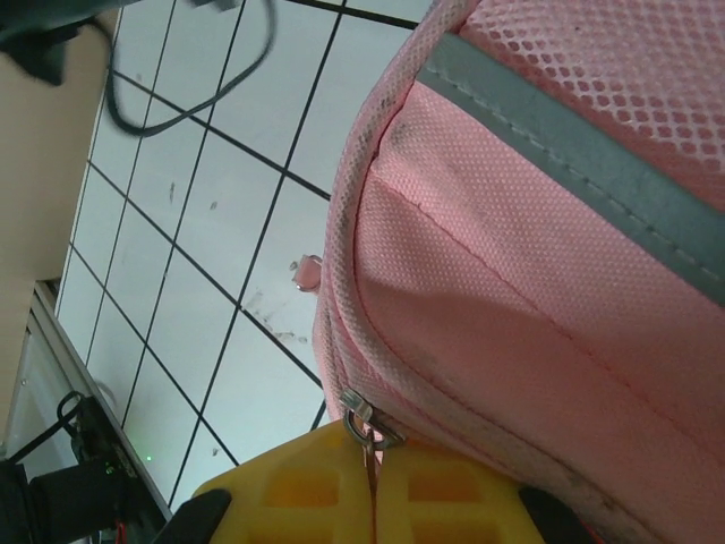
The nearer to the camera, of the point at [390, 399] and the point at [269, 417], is the point at [390, 399].
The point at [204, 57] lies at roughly 34.5 cm from the camera.
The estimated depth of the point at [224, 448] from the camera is 32.6 cm.
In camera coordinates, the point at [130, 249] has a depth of 41.8 cm.
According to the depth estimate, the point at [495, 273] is 7.5 cm from the camera.
